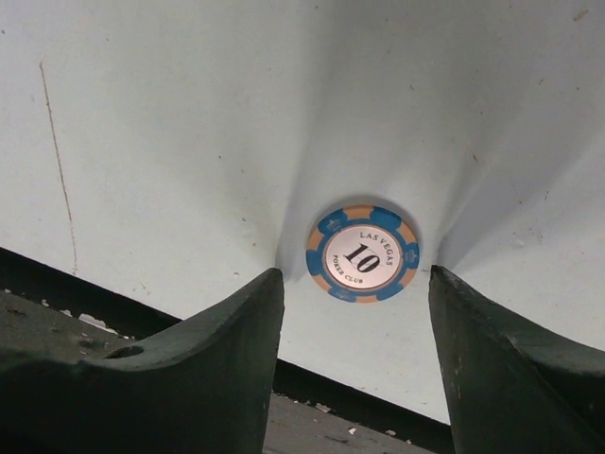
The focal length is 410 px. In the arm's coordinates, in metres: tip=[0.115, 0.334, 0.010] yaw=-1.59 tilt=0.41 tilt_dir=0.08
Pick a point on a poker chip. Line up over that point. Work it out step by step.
Poker chip: at (363, 250)
Spot straight below the gripper: (355, 275)
Gap right in the image ≈ 0.003 m
Gap up in the image ≈ 0.011 m
Image right, in the arm's axes = (cos(yaw), sin(yaw)) = (cos(-1.59), sin(-1.59)) = (-0.019, -1.000)
Image up, in the arm's axes = (-sin(yaw), cos(yaw)) = (1.000, -0.019)
Move = gap right × image right + gap up × image up = 0.003 × (-0.019, -1.000) + 0.011 × (1.000, -0.019) = (0.011, -0.003) m
Goal = tip + move = (0.115, 0.334) + (0.011, -0.003) = (0.126, 0.331) m
Distance to move = √(0.011² + (-0.003)²) = 0.011 m
Already lined up (within 0.02 m)? 0.011 < 0.02, so yes
